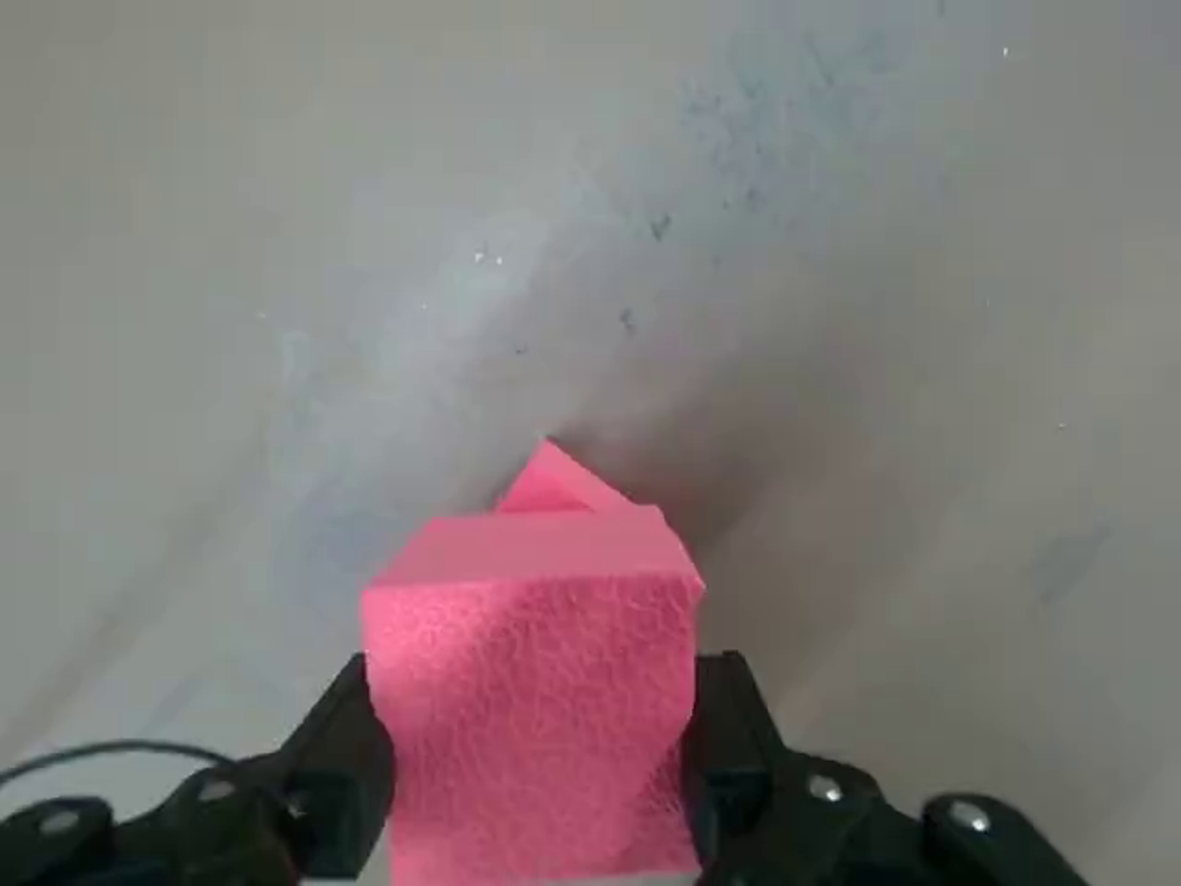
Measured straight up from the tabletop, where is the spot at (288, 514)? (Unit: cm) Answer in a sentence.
Its height is 0.0 cm.
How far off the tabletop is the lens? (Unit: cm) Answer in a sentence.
It's 24.4 cm up.
